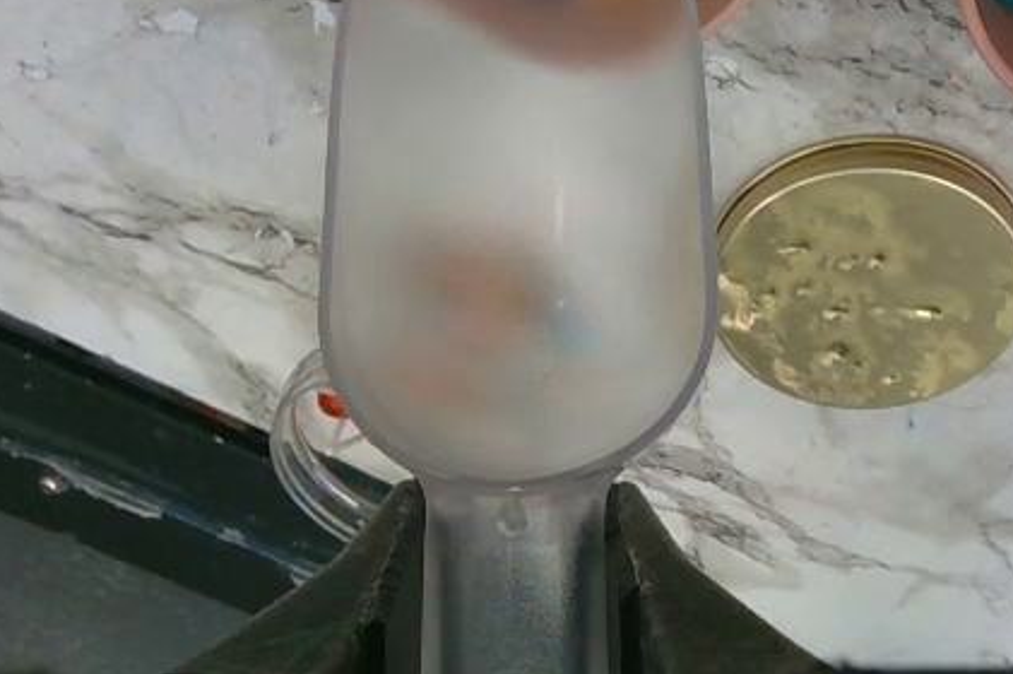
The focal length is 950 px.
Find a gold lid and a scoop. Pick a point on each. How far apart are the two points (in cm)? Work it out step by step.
Gold lid: at (877, 253), depth: about 24.0 cm
Scoop: at (518, 229), depth: about 12.9 cm
Difference across the image: about 8.6 cm
Depth difference = 24.0 - 12.9 = 11.1 cm
Total distance = sqrt(difference across the image^2 + depth difference^2) = sqrt(8.6^2 + 11.1^2) = 14.0 cm
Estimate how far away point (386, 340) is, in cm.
12.9
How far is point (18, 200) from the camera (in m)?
0.305
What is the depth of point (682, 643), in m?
0.082
